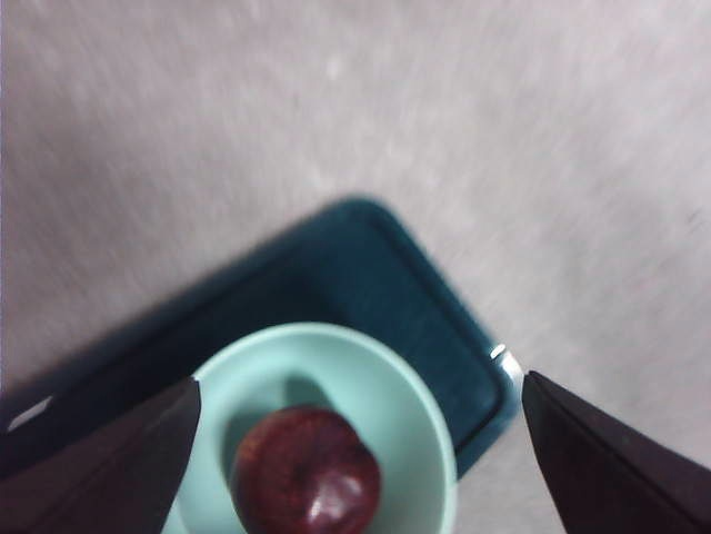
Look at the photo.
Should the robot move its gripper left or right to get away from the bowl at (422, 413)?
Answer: left
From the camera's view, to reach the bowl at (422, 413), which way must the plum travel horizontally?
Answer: right
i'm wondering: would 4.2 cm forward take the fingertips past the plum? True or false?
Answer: false
